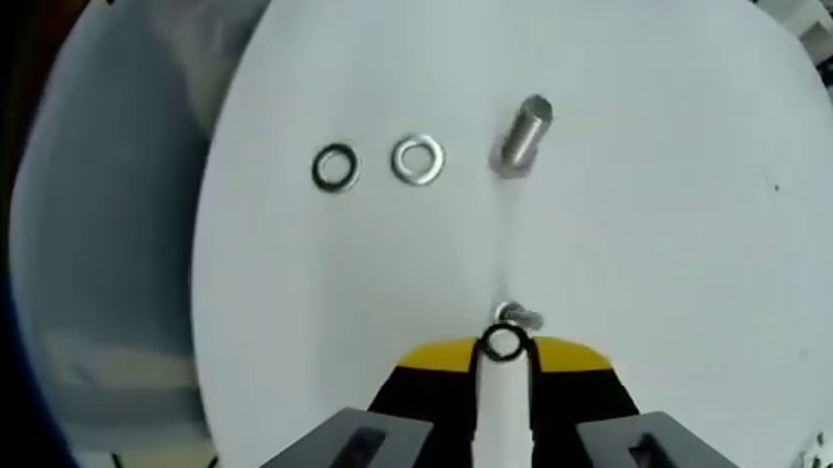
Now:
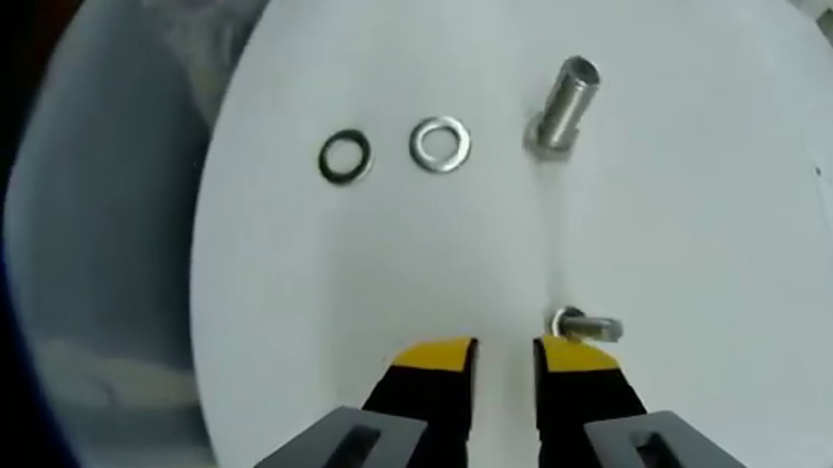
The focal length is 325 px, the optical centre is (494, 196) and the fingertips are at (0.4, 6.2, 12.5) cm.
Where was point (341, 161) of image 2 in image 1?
[332, 172]
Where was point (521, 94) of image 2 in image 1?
[491, 116]
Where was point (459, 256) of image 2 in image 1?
[430, 259]
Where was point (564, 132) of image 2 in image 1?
[525, 153]
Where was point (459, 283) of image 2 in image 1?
[430, 284]
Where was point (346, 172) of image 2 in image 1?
[335, 181]
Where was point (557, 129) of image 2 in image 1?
[518, 151]
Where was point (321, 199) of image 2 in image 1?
[313, 206]
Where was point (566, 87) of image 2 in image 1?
[524, 122]
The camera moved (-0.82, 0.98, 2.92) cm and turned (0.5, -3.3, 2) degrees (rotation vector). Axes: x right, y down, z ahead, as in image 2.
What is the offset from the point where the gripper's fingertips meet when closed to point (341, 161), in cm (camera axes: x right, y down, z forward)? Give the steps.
Same point in image 1: (332, 172)
Lens distortion: small
With the camera's turn undone = (332, 172) rotated by (-0.5, 3.3, -2) degrees = (354, 181)
Shift in y = 181 − 161 = 20 px
Pixels from centre = 181 − 196 = -15 px
Depth = (focal length × move down − pixels from centre × move ahead) ÷ shift = (325 × 0.98 − (-15) × 2.92) ÷ 20 = (318.5 − (-43.8)) ÷ 20 = 362.3 ÷ 20 = 18.1 cm
Right of the camera ≈ -9.2 cm
Down from the camera ≈ -2.1 cm
From the fingertips = (right, down, depth) − fingertips = (-9.2, -2.1, 18.1) − (0.4, 6.2, 12.5) = (-9.6, -8.3, 5.6) cm
Between the fingers? no
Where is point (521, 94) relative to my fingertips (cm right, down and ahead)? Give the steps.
Same point in image 1: (491, 116)
Lens distortion: too large to triangulate
Depth by eye ≈ 20.4 cm
Right of the camera ≈ 1.8 cm
Down from the camera ≈ -6.7 cm
From the fingertips = (right, down, depth) − fingertips = (1.8, -6.7, 20.4) − (0.4, 6.2, 12.5) = (1.4, -12.9, 7.9) cm
Between the fingers? no
